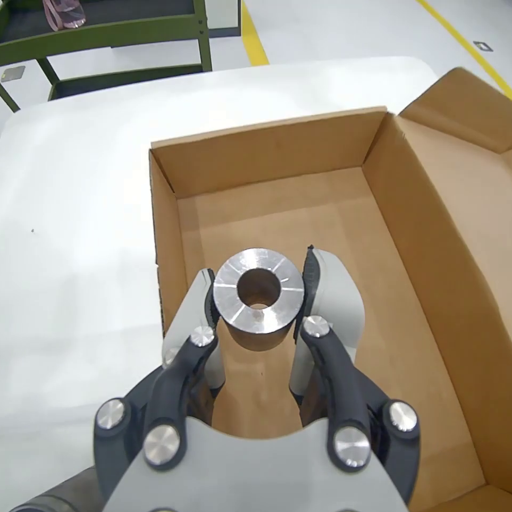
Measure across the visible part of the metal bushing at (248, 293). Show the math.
True size ≈ 3.8 cm
Opposite edges: (216, 276), (294, 318)
Apparent size = √((294 − 216)² + (318 − 276)²) = 89 px
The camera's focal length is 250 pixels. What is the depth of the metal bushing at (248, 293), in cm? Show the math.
Distance = focal length × true size / apparent size = 250 × 3.8 / 89 = 10.7 cm
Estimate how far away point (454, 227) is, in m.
0.173
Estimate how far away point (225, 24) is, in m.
1.268
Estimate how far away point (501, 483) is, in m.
0.159
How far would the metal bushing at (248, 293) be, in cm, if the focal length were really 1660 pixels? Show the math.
Distance = focal length × true size / apparent size = 1660 × 3.8 / 89 = 70.9 cm
